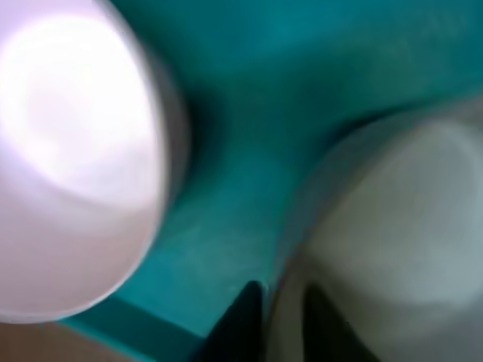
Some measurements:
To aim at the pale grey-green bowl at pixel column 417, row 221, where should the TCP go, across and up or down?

right: 5.3 cm; up: 0.3 cm

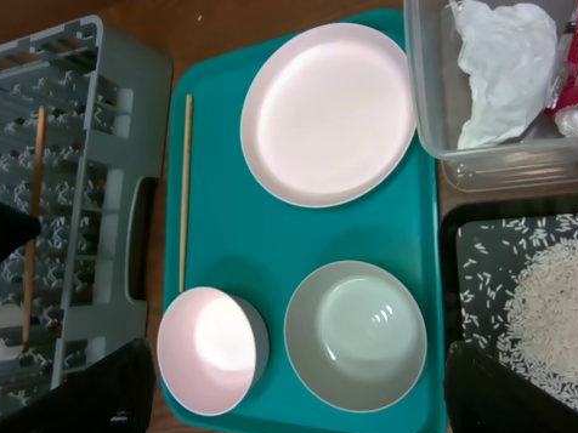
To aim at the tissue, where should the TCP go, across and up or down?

right: 16.0 cm; up: 5.1 cm

